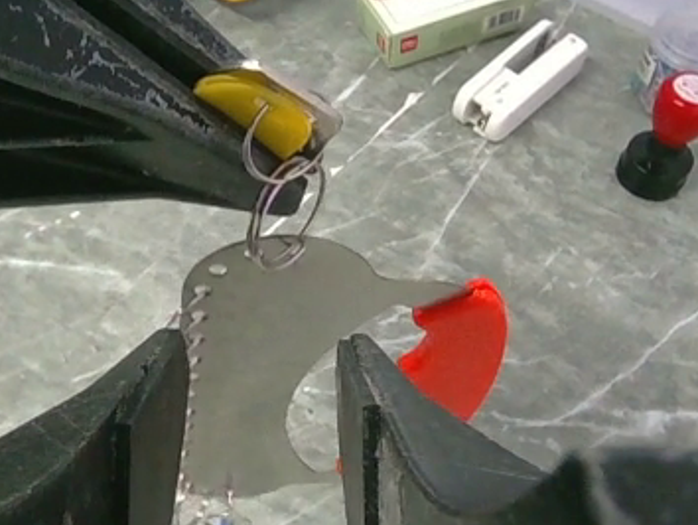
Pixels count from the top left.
What's the camera's distance to the spot at pixel (689, 83)? Round it. -> 44 centimeters.
Which one is closer up, the spot at pixel (515, 281) or the spot at pixel (397, 500)? -> The spot at pixel (397, 500).
Between the spot at pixel (515, 281) and the spot at pixel (689, 83), how far is it? Round it. -> 15 centimeters.
Could you estimate how far the spot at pixel (645, 332) is from the camera? Round it. -> 44 centimeters.
The spot at pixel (8, 375) from the spot at pixel (695, 411), distance? Round it. -> 36 centimeters.
How much farther from the camera is the spot at pixel (349, 79) than the spot at pixel (695, 411)? Round it. -> 13 centimeters.
